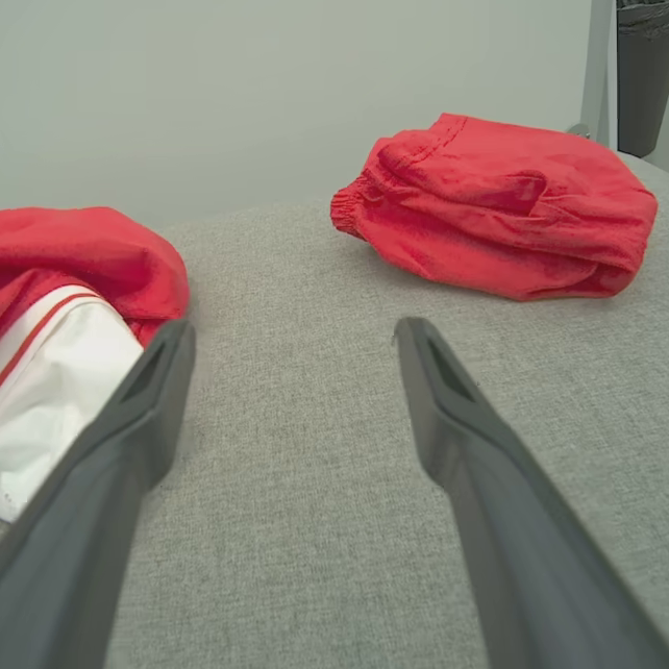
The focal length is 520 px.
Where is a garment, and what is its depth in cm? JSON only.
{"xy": [501, 208], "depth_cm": 25.8}
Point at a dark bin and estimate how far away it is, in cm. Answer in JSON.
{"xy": [654, 52], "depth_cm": 91.7}
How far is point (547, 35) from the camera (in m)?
0.635
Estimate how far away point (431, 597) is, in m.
0.161
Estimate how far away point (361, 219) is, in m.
0.284
